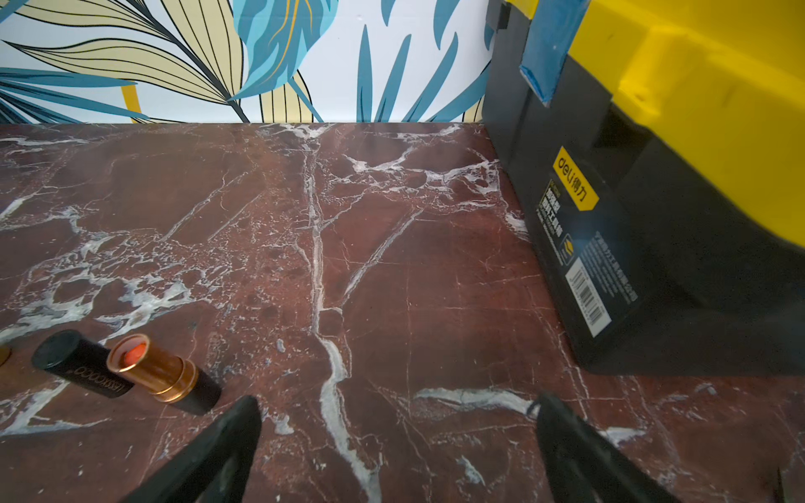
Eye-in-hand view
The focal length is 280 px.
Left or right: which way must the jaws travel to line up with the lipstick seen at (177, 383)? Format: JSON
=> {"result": "left"}
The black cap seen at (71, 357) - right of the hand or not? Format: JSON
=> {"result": false}
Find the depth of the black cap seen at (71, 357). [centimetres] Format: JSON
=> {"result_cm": 14.5}
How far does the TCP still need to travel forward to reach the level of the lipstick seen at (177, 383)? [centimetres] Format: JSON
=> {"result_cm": 3.6}
